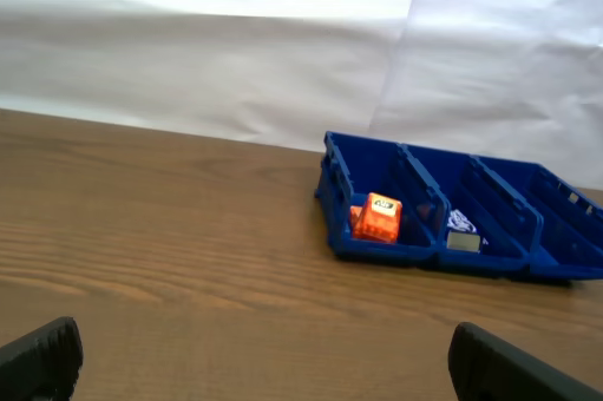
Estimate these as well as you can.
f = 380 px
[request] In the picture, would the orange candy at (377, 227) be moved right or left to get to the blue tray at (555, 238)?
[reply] right
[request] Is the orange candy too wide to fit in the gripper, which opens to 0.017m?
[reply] yes
